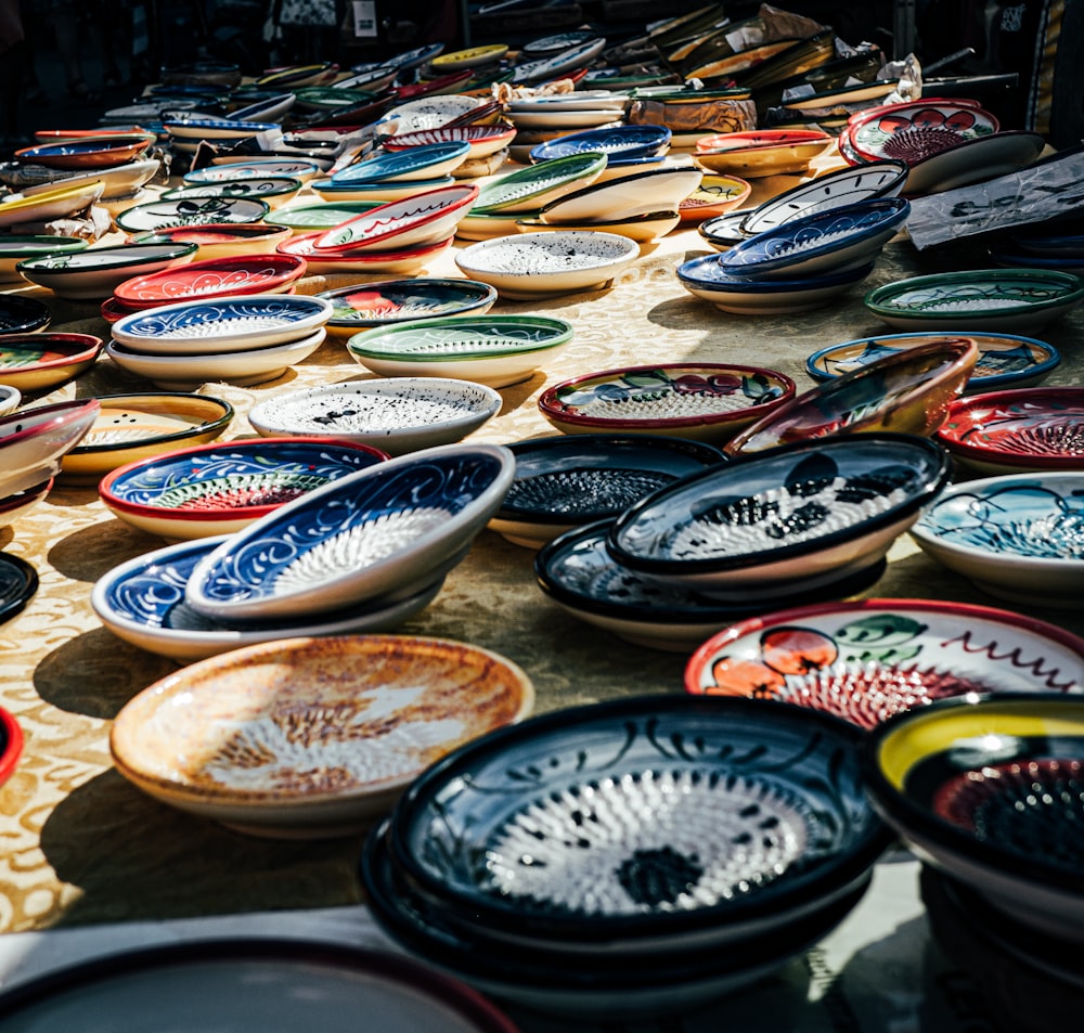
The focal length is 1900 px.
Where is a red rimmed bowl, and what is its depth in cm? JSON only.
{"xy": [668, 400], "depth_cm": 89.7}
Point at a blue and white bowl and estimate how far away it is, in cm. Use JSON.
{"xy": [357, 539], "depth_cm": 70.4}
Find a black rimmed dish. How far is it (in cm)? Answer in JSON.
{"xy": [639, 826], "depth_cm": 53.3}
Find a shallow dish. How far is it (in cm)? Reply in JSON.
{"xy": [201, 636], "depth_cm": 64.5}
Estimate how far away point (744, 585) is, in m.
0.642
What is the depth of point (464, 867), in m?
0.520
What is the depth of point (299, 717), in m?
0.611
